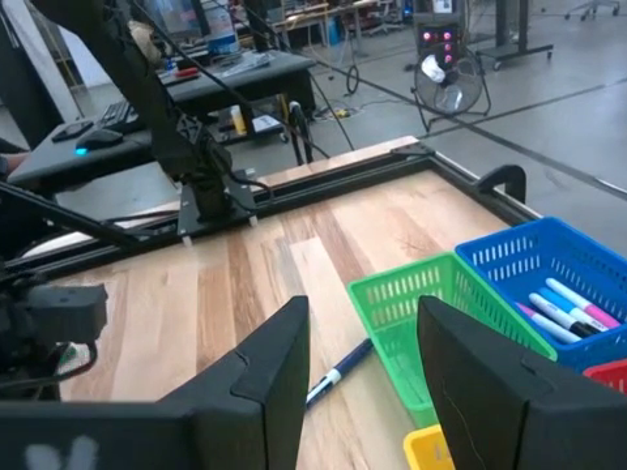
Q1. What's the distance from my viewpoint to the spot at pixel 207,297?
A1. Maybe 533 millimetres.

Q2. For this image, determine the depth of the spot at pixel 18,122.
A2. Estimated at 3444 millimetres.

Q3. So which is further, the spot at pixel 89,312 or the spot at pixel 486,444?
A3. That's the spot at pixel 89,312.

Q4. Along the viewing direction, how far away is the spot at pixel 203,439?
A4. The depth is 39 millimetres.

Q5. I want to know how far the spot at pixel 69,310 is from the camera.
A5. Depth: 320 millimetres.

